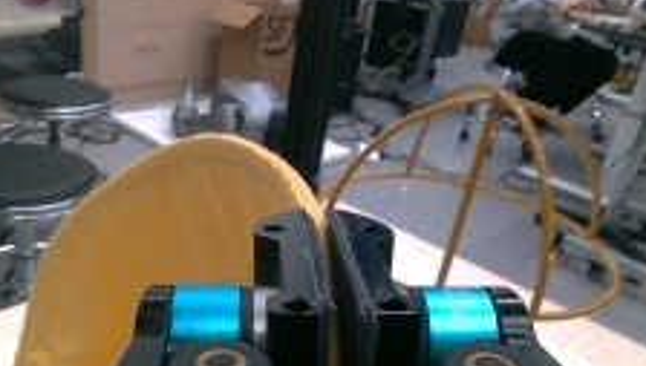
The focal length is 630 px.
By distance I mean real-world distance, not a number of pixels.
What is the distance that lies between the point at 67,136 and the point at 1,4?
1137 mm

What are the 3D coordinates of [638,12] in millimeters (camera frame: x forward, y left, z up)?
(2604, -1205, 648)

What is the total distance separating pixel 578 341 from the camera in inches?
23.89

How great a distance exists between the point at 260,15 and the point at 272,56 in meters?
0.208

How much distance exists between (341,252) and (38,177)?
4.252 ft

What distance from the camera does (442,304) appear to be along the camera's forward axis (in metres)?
0.085

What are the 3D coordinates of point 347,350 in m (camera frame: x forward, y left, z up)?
(0.085, -0.003, -0.023)

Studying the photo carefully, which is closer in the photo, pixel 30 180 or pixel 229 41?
pixel 30 180

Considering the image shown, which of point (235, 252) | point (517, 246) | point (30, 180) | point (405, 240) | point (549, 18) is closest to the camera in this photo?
point (235, 252)

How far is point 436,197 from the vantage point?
2.712 m

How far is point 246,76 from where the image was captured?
3.254m

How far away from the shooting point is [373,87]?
13.371ft

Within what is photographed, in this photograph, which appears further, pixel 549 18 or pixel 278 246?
pixel 549 18

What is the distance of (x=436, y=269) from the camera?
69.3 cm

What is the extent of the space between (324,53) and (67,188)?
0.666 metres

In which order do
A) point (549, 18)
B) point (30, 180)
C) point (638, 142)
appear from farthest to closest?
1. point (549, 18)
2. point (638, 142)
3. point (30, 180)

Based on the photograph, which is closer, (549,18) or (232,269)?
(232,269)

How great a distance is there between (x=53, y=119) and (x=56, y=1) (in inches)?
12.23

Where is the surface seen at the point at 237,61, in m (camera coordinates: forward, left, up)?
(3.257, 0.445, 0.620)

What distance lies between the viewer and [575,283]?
2.219 metres

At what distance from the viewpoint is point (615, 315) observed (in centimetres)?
212.7

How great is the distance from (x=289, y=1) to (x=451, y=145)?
3.695 ft

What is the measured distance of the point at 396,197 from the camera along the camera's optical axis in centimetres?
264.2
